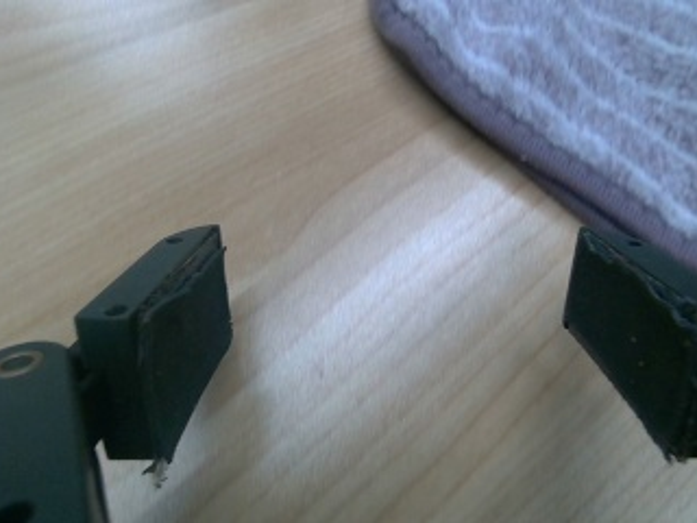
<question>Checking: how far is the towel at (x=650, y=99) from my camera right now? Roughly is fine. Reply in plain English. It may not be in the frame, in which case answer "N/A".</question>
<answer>13 centimetres, roughly.</answer>
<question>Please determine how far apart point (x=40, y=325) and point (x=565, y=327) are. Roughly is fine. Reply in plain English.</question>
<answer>Just about 12 centimetres.</answer>
